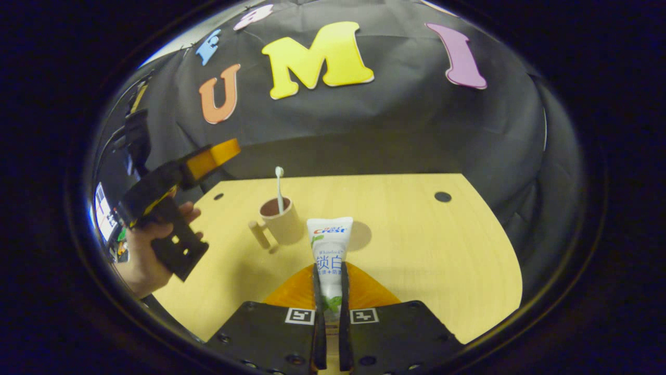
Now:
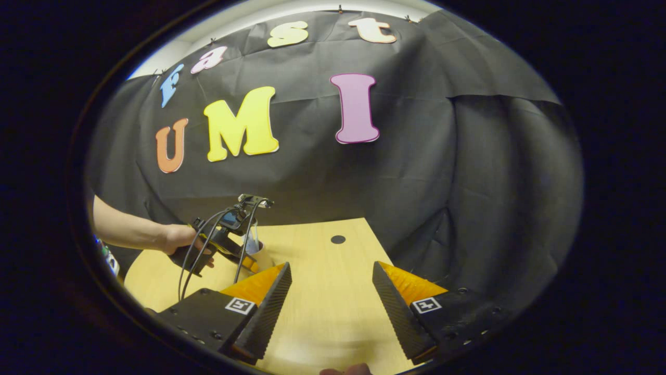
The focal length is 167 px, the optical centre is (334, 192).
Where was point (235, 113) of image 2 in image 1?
[307, 46]
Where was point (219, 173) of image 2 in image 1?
[287, 111]
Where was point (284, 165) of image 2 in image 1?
[382, 98]
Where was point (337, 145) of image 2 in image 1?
[448, 83]
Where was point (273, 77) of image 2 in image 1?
[349, 16]
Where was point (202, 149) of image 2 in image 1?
[262, 88]
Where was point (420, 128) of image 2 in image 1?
[513, 90]
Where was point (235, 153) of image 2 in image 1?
[311, 85]
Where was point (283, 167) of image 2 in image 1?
[381, 100]
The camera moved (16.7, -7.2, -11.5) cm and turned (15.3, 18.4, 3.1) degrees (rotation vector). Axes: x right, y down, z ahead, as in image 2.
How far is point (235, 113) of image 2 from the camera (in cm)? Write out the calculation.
Match in image 1: (307, 46)
Lens distortion: too large to triangulate
Depth by eye ≈ 51.2 cm
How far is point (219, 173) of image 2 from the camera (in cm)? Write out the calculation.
Match in image 1: (287, 111)
Lens distortion: too large to triangulate
Depth by eye ≈ 57.4 cm
